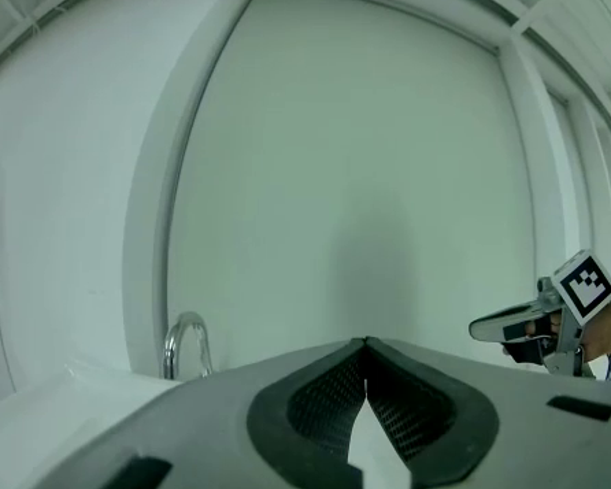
Q: In three-dimensional space, how far apart are the spot at pixel <426, 63> and the spot at pixel <256, 319>, in cm?
A: 127.1 cm.
Q: From the spot at pixel <459, 69>, how far is the spot at pixel <239, 104>, in cm?
A: 110.0 cm.
Q: For this image, determine the depth of the spot at pixel <430, 155>. In cm, please.
A: 63.2 cm.
Q: The spot at pixel <415, 171> is how far from the camera, in cm?
A: 62.5 cm.
Q: Depth of the spot at pixel <426, 63> from the viewer, in cm?
A: 66.2 cm.
Q: Give me the range from the camera to the spot at pixel <392, 84>. In cm, please.
A: 64.5 cm.
Q: distance from camera to the spot at pixel <239, 104>, in cm?
A: 62.5 cm.
